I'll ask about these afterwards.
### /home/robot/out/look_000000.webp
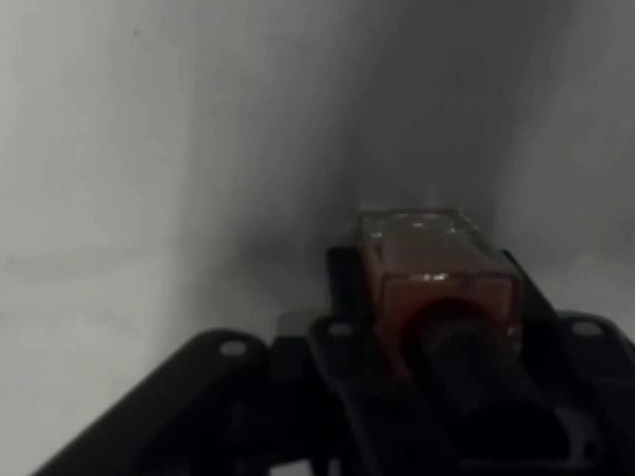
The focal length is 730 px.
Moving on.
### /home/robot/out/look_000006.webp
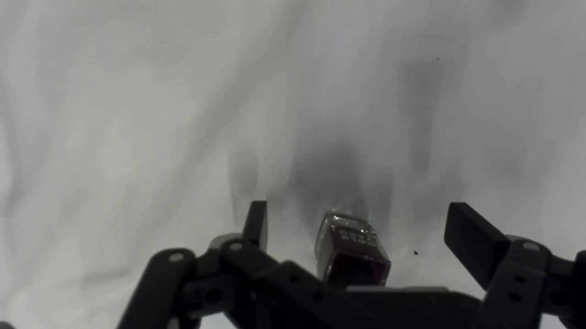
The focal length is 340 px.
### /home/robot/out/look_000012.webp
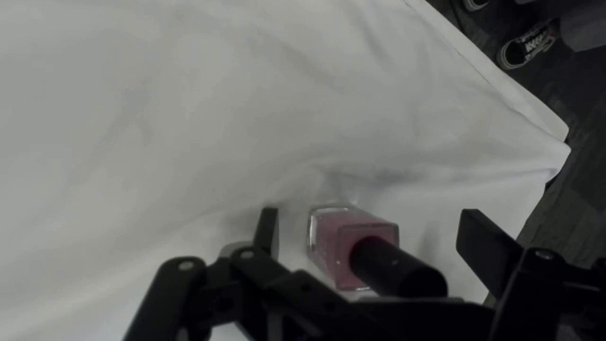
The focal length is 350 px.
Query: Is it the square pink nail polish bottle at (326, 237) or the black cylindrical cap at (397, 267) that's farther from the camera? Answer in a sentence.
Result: Of the square pink nail polish bottle at (326, 237) and the black cylindrical cap at (397, 267), the more distant from the viewpoint is the square pink nail polish bottle.
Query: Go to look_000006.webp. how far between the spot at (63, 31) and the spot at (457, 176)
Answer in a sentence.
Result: The spot at (63, 31) and the spot at (457, 176) are 21.3 cm apart.
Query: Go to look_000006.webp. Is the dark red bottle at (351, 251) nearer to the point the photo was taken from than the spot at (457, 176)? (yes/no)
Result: Yes
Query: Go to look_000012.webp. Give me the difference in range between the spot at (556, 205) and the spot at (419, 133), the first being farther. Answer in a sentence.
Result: Behind the spot at (419, 133), at a greater camera distance, sits the spot at (556, 205), by 107.2 cm.
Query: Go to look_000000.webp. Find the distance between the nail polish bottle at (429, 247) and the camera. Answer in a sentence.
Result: The nail polish bottle at (429, 247) has a depth from the camera of 14.8 cm.
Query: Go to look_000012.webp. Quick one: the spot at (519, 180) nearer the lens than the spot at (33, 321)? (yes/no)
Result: No
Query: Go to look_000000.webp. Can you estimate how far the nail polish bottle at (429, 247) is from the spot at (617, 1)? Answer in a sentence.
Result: The spot at (617, 1) and the nail polish bottle at (429, 247) are 7.3 cm apart.
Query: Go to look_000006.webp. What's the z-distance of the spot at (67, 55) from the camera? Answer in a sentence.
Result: The distance from the camera to the spot at (67, 55) is 16.7 cm.
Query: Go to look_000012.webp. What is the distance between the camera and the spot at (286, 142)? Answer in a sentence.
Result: Measured from the camera, the spot at (286, 142) is 17.4 cm away.
